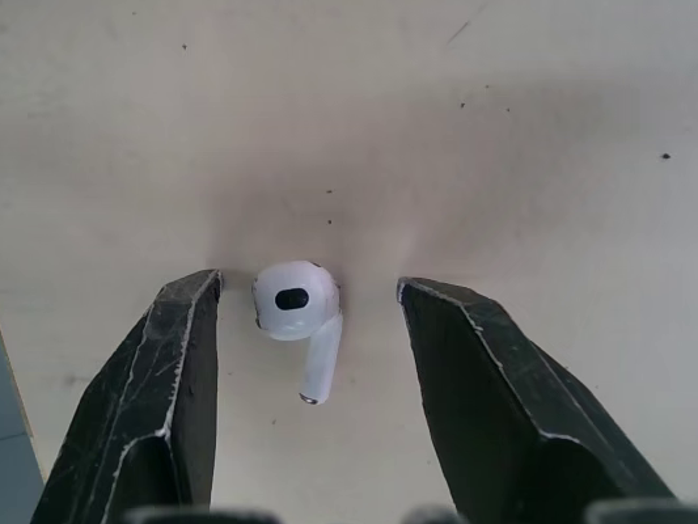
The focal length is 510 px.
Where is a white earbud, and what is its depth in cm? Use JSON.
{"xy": [295, 294], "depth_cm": 9.7}
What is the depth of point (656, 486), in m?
0.055
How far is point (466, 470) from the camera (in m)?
0.072
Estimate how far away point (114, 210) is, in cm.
9.7
